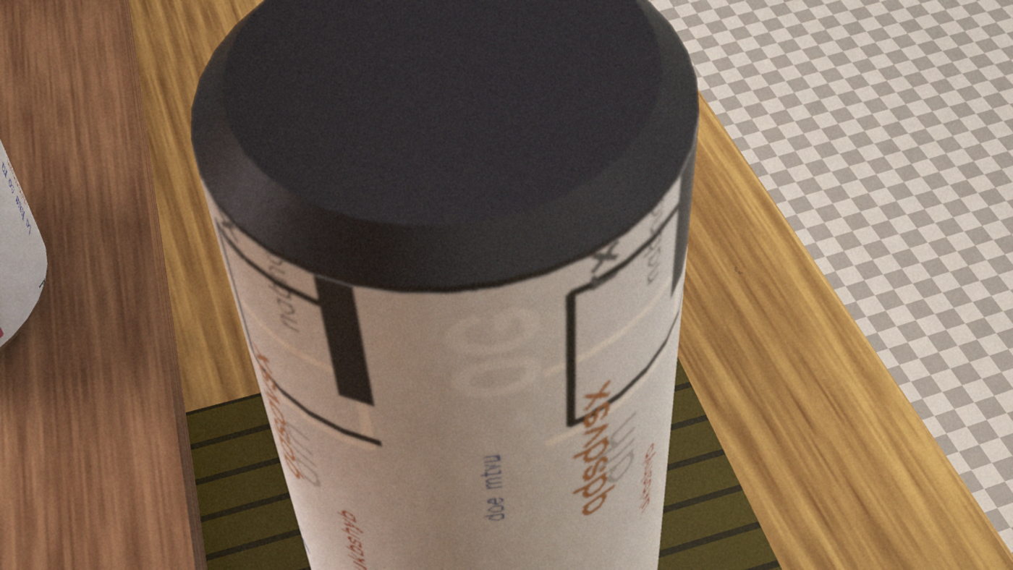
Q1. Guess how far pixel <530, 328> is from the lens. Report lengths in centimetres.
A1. 13.8

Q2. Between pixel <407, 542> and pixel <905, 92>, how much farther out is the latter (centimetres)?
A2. 123.3

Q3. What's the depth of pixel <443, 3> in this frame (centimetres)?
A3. 15.1

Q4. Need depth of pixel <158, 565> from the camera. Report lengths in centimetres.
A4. 24.2

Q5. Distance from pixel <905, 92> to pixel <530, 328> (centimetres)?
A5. 133.7

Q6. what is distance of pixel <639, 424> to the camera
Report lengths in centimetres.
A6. 16.5

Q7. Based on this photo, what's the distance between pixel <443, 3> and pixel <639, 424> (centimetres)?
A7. 5.3

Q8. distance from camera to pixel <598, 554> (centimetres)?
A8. 17.9

